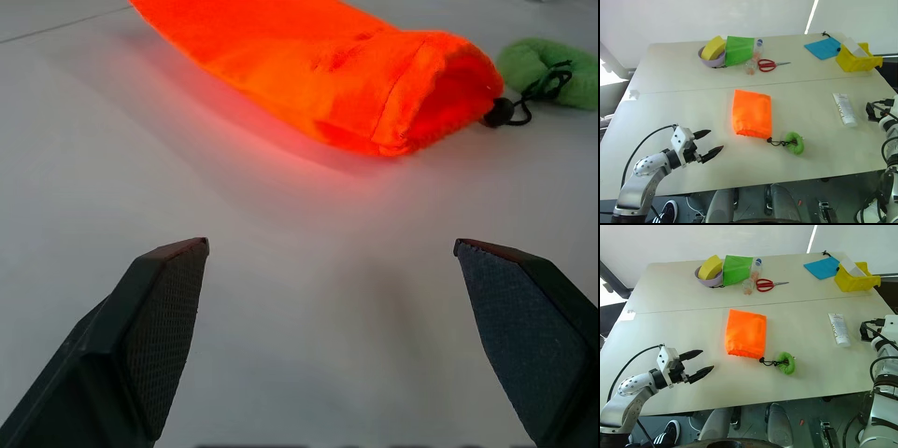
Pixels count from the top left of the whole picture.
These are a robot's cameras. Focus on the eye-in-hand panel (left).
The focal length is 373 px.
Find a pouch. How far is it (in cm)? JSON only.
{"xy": [327, 65], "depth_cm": 15.7}
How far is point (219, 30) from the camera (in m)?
0.197
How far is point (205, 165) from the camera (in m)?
0.183
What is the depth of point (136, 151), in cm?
18.6
